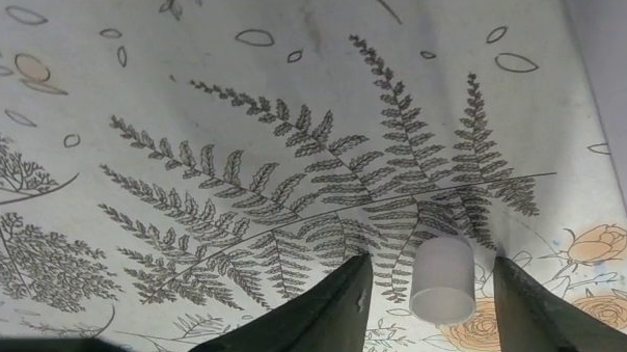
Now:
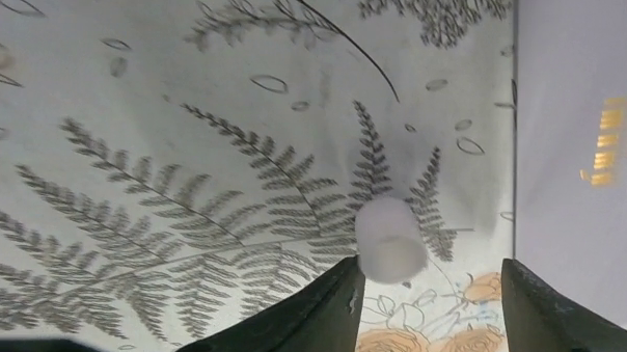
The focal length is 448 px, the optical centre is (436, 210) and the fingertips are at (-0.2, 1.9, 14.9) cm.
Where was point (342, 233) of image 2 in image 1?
[395, 195]
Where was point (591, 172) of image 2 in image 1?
out of view
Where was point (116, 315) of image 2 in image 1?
[227, 289]
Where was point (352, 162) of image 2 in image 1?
[375, 111]
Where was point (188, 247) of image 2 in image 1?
[255, 224]
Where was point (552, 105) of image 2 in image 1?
out of view
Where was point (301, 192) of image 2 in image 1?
[335, 155]
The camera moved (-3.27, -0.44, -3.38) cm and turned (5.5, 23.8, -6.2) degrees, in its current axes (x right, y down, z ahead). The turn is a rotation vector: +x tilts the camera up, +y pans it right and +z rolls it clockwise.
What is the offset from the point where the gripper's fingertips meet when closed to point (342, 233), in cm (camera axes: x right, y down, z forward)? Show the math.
Same point in image 1: (395, 195)
Lens distortion: small
With the camera's turn undone = (395, 195) rotated by (-5.5, -23.8, 6.2) degrees = (187, 223)
Parallax in x = 187 - 342 = -155 px
Pixels from centre = 187 - 436 = -249 px
Depth = (focal length * move right - pixels from centre * move ahead) / parallax = (448 * (-3.27) - (-249) * (-3.38)) / (-155) = (-1464.96 - 841.62) / (-155) = -2306.58 / (-155) = 14.9 cm
Right of the camera = (x - centre x) * depth / focal length = (342 - 436) * 14.9 / 448 = -3.1 cm
Down from the camera = (y - centre y) * depth / focal length = (233 - 210) * 14.9 / 448 = 0.8 cm
From the fingertips = (right, down, depth) - fingertips = (-3.1, 0.8, 14.9) - (-0.2, 1.9, 14.9) = (-2.9, -1.1, 0.0) cm
Between the fingers? maybe
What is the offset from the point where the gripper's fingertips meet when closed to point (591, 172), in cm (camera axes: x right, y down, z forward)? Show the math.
Same point in image 1: out of view, so can't triangulate
Estimated depth ~ 15.2 cm
Right of the camera = (x - centre x) * depth / focal length = (591 - 436) * 15.2 / 448 = 5.3 cm
Down from the camera = (y - centre y) * depth / focal length = (172 - 210) * 15.2 / 448 = -1.3 cm
From the fingertips = (right, down, depth) - fingertips = (5.3, -1.3, 15.2) - (-0.2, 1.9, 14.9) = (5.5, -3.2, 0.3) cm
Between the fingers? no
